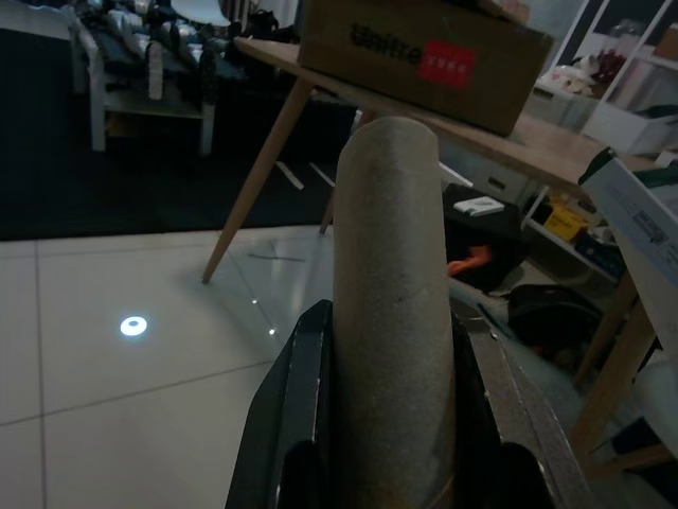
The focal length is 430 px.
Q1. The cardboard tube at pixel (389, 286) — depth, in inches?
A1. Maybe 3.1 in.

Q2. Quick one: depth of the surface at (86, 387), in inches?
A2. Depth: 33.9 in.

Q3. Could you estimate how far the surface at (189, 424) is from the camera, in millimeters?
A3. The depth is 855 mm.

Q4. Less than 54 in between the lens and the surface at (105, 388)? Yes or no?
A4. Yes.

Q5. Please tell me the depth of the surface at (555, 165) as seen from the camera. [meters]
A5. About 0.758 m.

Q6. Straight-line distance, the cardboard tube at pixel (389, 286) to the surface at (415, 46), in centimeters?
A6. Around 83.5 cm.

